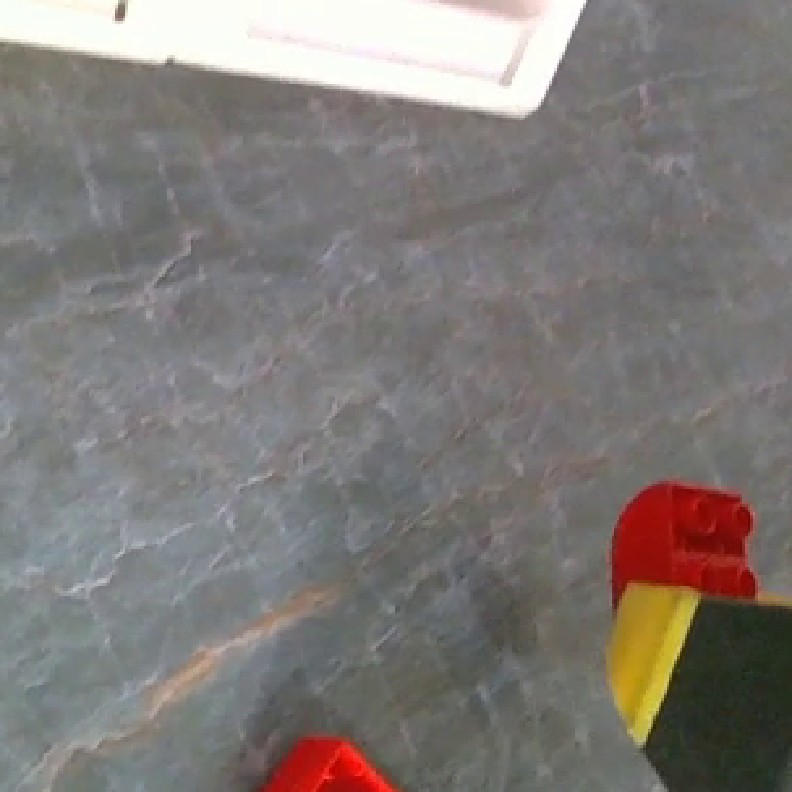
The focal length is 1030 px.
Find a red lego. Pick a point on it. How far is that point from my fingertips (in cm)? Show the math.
Where the fingertips would meet: at (366, 633), depth ≈ 9.4 cm
Red lego: at (683, 537), depth ≈ 25.1 cm
Forward = object depth − fingertip depth = 25.1 − 9.4 = 15.7 cm
Right of the fingertips ≈ 8.0 cm
Down from the fingertips ≈ 3.5 cm
Distance = √(forward² + right² + down²) = √(15.7² + 8.0² + 3.5²) = 18.0 cm
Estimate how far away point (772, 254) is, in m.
0.412
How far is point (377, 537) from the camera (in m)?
0.270
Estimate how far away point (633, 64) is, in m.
0.403
